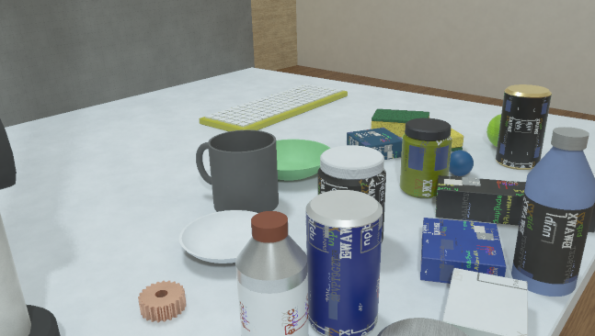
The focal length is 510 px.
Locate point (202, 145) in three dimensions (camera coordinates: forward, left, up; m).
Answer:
(0.717, 0.133, 0.032)

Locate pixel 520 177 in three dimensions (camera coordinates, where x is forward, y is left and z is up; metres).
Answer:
(0.780, -0.338, -0.015)

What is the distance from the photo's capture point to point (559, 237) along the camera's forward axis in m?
0.488

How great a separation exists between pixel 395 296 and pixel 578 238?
0.594 ft

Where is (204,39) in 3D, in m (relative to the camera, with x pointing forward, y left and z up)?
(1.434, 0.260, 0.359)

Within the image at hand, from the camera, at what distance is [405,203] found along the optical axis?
27.95 inches

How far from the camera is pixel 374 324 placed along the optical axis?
0.469 meters

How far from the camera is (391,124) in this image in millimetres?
957

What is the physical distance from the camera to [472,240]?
1.841 feet

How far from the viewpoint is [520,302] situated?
46.2 cm

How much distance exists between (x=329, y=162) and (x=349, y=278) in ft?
0.537

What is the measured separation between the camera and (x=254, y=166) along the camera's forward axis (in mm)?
655

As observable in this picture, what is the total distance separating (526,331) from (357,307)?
14.0cm

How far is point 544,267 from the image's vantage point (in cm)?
50.4

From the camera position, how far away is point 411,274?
552 millimetres
